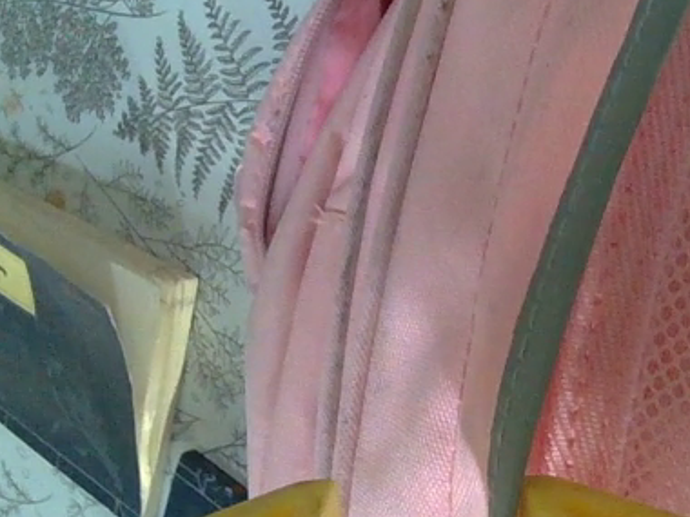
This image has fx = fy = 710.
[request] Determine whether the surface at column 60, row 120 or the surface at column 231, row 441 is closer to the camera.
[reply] The surface at column 231, row 441
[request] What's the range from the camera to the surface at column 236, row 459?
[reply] 32.0 cm
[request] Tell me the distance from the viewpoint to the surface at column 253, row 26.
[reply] 29.6 cm
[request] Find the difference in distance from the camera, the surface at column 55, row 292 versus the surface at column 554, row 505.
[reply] 25.0 cm
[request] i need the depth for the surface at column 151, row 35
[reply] 33.5 cm
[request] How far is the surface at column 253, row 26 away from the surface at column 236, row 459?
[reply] 18.6 cm
